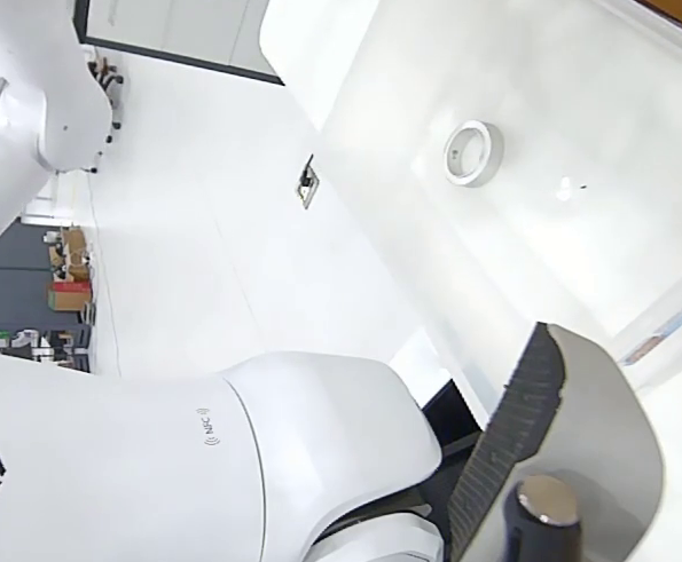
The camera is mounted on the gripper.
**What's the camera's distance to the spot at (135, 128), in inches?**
Roughly 155.7 in

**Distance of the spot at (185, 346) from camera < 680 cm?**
Yes

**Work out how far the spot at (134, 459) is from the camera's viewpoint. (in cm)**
Roughly 40.2 cm

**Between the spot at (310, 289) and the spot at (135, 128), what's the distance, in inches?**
Roughly 106.0 in

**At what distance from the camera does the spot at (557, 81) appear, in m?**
Roughly 0.413 m

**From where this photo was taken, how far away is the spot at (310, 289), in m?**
Roughly 1.955 m

